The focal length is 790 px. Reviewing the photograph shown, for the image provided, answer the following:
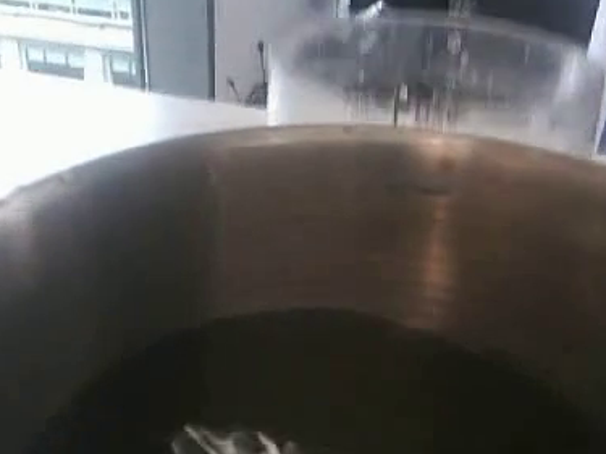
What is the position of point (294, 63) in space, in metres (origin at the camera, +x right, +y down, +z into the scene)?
(-0.002, -0.039, 0.192)

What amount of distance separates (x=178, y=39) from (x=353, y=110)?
2.166 metres

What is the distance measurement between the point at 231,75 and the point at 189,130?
6.115 ft

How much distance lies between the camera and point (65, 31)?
2.452 meters

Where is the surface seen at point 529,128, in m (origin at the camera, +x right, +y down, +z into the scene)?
(0.052, -0.023, 0.181)

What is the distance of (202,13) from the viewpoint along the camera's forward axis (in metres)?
2.215

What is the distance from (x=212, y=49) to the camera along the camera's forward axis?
2.268m

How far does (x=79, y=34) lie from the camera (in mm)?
2445

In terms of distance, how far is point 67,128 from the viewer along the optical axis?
1.870 ft

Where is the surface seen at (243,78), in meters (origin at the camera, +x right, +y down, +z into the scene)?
(-0.185, -0.463, 2.482)

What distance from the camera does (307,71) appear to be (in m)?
0.188

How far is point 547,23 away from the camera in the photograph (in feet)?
9.917

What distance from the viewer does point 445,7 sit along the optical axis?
3.631 metres

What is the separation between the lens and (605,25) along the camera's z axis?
194.6 cm
